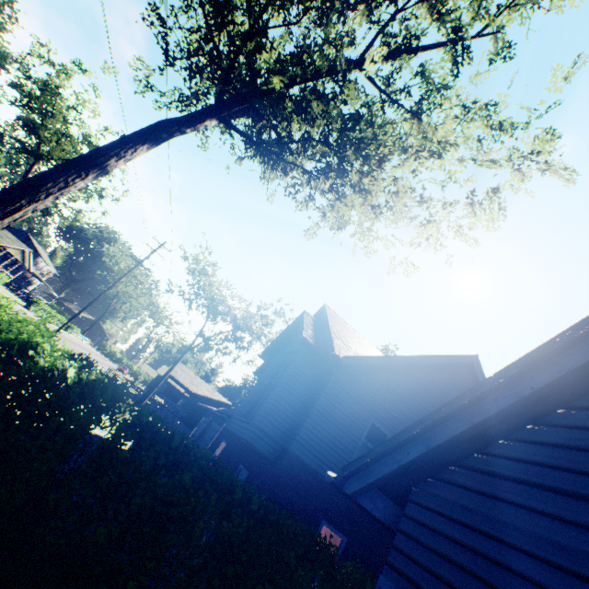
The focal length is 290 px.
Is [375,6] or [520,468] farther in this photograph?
[375,6]

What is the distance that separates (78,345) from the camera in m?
48.8

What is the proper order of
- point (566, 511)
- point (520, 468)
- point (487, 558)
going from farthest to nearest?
point (520, 468) > point (487, 558) > point (566, 511)

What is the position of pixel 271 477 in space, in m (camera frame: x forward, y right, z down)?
(8.98, -0.72, 5.57)

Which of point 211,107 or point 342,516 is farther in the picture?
point 342,516

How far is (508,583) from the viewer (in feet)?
7.61

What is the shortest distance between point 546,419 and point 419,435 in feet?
3.99

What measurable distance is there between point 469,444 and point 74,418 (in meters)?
5.75

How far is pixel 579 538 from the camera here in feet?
7.15

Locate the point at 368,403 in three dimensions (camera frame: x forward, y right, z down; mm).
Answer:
(10828, 2724, 4010)

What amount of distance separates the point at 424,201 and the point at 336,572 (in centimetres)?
1016

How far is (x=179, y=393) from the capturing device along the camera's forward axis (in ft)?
205

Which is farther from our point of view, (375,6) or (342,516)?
(342,516)

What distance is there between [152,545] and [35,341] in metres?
3.87

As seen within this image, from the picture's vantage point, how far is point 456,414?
3.13 m

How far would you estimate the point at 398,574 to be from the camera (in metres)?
3.01

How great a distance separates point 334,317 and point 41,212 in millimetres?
38665

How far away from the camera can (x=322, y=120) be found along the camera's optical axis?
24.7 feet

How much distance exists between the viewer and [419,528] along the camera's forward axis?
3.17 metres

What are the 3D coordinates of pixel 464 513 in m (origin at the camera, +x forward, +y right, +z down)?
(2.93, 1.69, 2.17)

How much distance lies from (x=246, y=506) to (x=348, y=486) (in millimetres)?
2849

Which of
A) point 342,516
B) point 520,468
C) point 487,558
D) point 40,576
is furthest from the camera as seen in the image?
point 342,516

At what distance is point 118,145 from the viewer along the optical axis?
20.6ft
